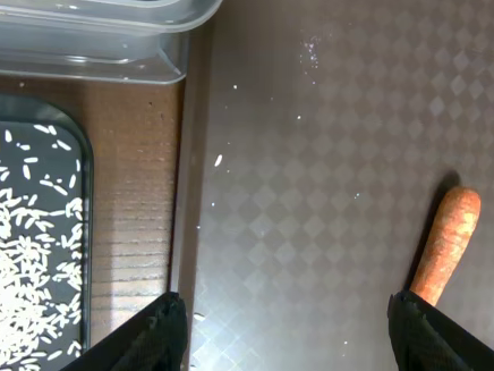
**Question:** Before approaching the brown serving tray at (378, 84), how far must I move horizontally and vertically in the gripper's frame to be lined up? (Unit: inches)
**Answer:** right 2.5 in / up 0.8 in

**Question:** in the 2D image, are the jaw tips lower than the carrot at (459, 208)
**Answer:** yes

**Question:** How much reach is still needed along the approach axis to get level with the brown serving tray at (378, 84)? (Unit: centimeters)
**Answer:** 17.8 cm

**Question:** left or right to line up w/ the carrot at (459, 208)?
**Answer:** right

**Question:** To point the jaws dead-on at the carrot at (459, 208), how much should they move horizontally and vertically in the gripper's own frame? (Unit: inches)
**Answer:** right 4.7 in / down 2.2 in

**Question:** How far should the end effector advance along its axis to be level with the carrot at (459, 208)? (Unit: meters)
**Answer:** 0.147 m

